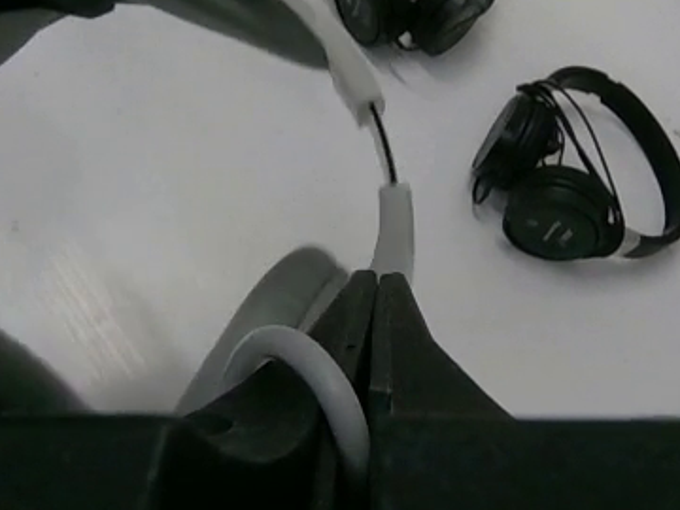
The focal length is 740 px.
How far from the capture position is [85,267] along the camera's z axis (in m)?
0.458

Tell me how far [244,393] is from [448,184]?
1.488ft

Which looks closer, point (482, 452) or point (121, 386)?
point (482, 452)

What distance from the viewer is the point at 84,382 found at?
0.426 meters

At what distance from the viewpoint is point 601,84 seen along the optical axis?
0.556 meters

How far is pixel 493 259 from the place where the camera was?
50.3cm

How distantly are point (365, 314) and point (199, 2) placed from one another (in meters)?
0.172

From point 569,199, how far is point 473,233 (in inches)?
3.00

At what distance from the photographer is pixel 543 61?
60.3 cm

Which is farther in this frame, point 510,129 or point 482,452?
point 510,129

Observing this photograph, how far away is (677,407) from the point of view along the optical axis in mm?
471

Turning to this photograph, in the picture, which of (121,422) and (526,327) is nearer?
(121,422)

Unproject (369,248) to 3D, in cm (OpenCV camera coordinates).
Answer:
(2.0, -0.5, 49.2)

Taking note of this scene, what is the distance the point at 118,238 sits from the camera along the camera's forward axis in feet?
1.542

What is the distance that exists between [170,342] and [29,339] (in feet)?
0.251

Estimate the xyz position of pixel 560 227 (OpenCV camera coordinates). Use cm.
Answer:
(14.3, -1.8, 47.4)

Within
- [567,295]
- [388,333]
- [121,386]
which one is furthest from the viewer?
[567,295]

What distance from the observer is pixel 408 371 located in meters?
0.093

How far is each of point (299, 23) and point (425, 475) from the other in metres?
0.226

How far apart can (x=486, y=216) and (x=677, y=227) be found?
13.8 centimetres

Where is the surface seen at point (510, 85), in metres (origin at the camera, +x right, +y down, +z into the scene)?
(0.138, -0.137, 0.583)

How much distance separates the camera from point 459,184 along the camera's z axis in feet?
1.736

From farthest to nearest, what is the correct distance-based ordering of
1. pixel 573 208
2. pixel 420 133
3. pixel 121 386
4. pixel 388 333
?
pixel 420 133, pixel 573 208, pixel 121 386, pixel 388 333
